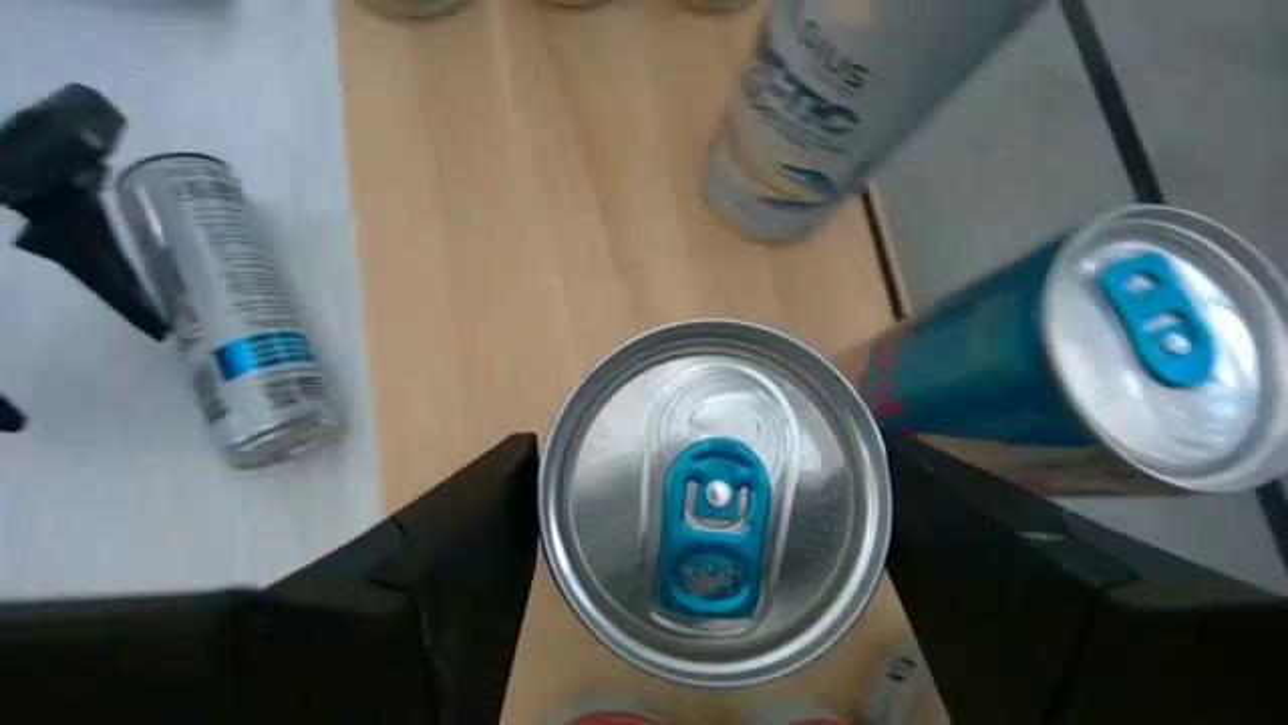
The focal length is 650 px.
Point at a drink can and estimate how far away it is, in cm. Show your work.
Location: (1089, 373)
Edge pixels: (1073, 230), (1073, 492)
Apparent span = 492 − 230 = 262 px
Real span ≈ 4.8 cm
Distance from the camera = focal length × real span ÷ apparent span = 650 × 4.8 ÷ 262 = 11.9 cm
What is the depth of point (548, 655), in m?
0.216
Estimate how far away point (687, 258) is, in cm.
25.6
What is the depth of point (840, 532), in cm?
9.6
